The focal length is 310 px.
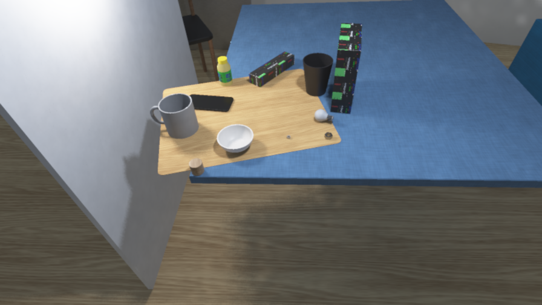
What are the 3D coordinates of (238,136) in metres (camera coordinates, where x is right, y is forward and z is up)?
(-0.090, 0.865, 0.045)

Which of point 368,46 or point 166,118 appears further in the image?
point 368,46

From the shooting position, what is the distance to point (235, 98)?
1004mm

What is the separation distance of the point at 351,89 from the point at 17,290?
5.289 ft

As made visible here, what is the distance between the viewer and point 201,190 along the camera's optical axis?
168.5cm

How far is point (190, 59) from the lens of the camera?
1.785 metres

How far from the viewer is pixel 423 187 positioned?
5.352 ft

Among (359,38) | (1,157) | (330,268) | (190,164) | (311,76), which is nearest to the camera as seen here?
(190,164)

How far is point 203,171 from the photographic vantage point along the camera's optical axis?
78.4 centimetres

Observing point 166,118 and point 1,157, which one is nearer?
point 166,118

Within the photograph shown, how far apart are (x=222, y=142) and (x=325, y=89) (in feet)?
1.249

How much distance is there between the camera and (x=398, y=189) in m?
1.633

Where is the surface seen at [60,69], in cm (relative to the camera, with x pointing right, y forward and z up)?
(-53.7, 79.1, 21.1)

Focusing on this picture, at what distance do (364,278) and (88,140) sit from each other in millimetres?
1166

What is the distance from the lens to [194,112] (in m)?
0.871

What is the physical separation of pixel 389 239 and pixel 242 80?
3.233ft

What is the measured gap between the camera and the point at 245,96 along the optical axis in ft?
3.315

